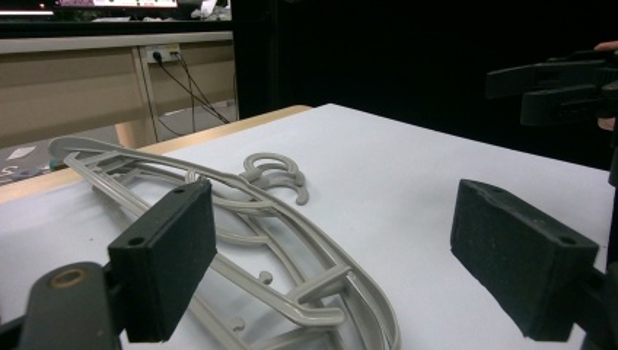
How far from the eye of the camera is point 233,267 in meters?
0.23

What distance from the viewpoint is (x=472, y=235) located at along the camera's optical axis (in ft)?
0.30

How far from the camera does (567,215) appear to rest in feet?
1.16

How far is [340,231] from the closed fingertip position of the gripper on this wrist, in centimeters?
21.8

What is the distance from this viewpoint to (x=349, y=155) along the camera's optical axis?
48.6 centimetres

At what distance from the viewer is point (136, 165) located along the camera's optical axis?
402 millimetres

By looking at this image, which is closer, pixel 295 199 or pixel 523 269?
pixel 523 269

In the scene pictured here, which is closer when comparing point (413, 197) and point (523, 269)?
point (523, 269)

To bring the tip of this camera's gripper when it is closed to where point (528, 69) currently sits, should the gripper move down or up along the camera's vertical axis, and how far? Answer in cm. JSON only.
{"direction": "up", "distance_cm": 10.2}

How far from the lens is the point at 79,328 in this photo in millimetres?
49

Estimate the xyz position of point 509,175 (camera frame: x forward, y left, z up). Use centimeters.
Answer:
(43.5, -27.7, -0.1)

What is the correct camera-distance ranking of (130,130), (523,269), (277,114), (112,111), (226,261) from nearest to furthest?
1. (523,269)
2. (226,261)
3. (277,114)
4. (112,111)
5. (130,130)

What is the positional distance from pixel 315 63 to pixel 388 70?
0.36 metres

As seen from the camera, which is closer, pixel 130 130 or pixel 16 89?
pixel 16 89

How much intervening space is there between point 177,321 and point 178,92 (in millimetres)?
1796

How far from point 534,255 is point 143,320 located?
0.09 metres

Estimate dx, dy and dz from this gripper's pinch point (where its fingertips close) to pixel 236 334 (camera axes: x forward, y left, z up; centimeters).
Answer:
(9.4, 5.7, -9.8)

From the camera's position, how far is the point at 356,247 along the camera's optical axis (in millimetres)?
305

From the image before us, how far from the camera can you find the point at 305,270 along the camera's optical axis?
276 mm

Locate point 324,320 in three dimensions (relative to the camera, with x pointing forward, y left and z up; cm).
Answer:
(20.1, -1.0, -9.2)

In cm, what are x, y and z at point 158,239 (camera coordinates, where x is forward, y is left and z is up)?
(6.7, 3.2, -1.4)

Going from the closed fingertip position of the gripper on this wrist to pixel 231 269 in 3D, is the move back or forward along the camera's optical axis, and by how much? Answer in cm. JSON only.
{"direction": "forward", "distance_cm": 11.4}

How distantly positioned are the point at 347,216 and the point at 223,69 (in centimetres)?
167.5

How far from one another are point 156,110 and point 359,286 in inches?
66.08

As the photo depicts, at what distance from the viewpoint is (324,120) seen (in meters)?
0.63

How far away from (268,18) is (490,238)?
150.7 centimetres

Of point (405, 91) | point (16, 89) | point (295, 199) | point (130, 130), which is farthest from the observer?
point (130, 130)
